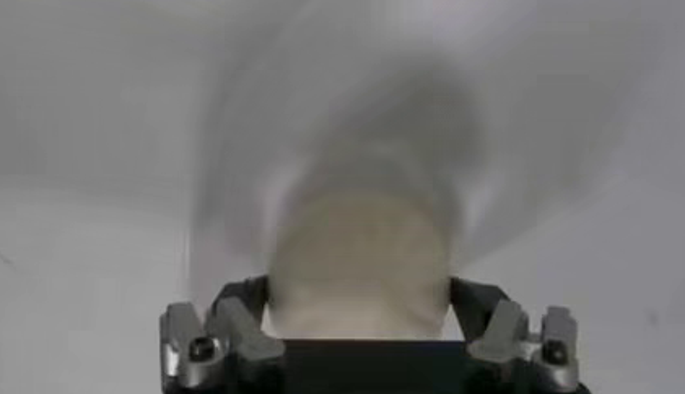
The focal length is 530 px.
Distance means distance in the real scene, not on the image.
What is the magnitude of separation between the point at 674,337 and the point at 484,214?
10.6 centimetres

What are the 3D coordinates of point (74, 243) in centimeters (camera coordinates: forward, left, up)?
(24.9, 12.6, -2.2)

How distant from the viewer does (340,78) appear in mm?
229

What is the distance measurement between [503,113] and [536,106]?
1.5 cm

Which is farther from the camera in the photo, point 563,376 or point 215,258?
point 215,258

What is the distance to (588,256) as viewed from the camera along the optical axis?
0.814 ft

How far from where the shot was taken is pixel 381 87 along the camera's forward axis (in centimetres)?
23.4

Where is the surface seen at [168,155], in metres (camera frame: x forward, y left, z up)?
(0.246, 0.081, 0.020)

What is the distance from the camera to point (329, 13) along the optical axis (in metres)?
0.22

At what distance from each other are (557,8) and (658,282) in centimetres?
13.3

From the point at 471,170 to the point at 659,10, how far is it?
0.11 meters

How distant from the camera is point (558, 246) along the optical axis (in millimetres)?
248

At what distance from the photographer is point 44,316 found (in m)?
0.25

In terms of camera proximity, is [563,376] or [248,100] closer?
[563,376]

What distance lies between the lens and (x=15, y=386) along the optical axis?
0.834 ft

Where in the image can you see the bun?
(358, 261)

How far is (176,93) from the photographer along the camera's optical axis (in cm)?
24.4
